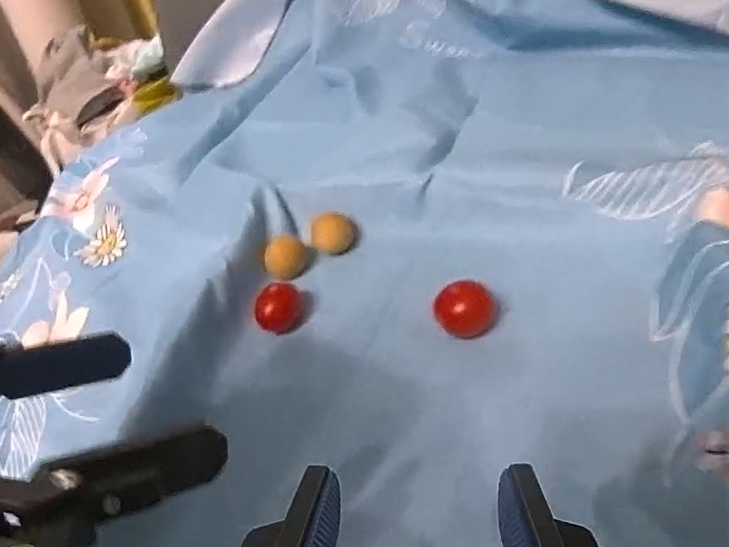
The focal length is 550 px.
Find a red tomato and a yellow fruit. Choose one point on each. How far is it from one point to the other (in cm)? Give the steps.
Red tomato: pixel (463, 307), depth ≈ 26.8 cm
Yellow fruit: pixel (284, 259), depth ≈ 32.3 cm
Offset across the image ≈ 10.8 cm
Depth offset = 32.3 - 26.8 = 5.5 cm
Straight-line distance = sqrt(offset across the image^2 + depth offset^2) = sqrt(10.8^2 + 5.5^2) = 12.1 cm
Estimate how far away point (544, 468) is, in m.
0.23
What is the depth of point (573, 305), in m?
0.28
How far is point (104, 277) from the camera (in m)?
0.36
